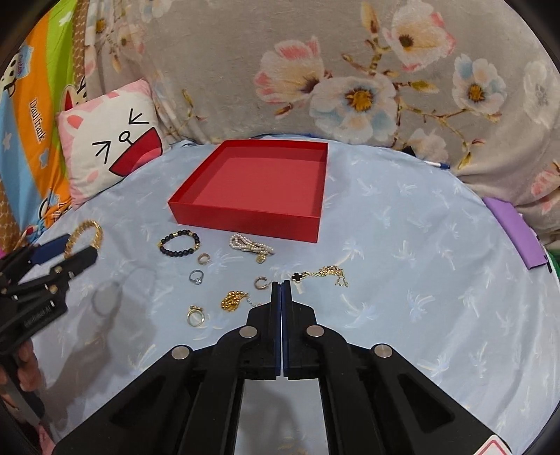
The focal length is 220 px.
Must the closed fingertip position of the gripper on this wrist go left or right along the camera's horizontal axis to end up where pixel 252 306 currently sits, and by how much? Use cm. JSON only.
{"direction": "left", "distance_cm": 3.4}

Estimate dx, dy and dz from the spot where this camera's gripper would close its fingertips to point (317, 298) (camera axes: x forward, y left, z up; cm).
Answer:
(11.2, -4.1, -3.7)

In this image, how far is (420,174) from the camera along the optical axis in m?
0.399

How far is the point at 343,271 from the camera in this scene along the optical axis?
268 millimetres

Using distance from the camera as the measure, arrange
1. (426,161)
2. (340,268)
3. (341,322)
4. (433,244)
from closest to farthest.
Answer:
(341,322)
(340,268)
(433,244)
(426,161)

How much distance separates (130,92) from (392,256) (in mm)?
827

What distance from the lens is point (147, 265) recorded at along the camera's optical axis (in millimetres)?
277

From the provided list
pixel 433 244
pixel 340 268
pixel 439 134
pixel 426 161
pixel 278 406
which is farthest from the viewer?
pixel 426 161

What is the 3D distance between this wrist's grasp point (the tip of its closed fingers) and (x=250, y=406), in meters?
0.128

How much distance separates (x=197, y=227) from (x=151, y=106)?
53.8cm

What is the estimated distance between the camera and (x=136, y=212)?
0.380m

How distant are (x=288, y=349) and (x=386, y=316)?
193 mm

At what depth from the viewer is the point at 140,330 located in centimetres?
20.3

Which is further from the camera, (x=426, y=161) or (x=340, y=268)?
(x=426, y=161)

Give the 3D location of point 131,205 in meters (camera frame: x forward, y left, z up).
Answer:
(0.398, 0.337, 0.065)

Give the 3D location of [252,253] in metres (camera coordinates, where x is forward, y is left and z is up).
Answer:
(0.295, 0.040, -0.025)

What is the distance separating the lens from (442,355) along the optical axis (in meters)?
0.164

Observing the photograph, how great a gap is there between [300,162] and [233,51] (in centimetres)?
33.7

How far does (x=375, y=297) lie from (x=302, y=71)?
488 millimetres

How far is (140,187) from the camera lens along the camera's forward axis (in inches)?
17.99

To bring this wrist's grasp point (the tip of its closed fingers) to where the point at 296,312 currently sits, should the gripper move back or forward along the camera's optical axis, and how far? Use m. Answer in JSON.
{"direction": "back", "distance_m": 0.037}

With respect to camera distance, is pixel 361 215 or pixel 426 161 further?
pixel 426 161

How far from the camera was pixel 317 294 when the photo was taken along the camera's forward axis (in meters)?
0.244

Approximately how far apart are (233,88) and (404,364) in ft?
2.033

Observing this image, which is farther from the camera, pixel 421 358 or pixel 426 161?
pixel 426 161

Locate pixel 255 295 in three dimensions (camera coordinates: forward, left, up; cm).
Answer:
(24.6, 3.1, -7.0)

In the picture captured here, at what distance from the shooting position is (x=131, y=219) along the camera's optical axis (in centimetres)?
36.2
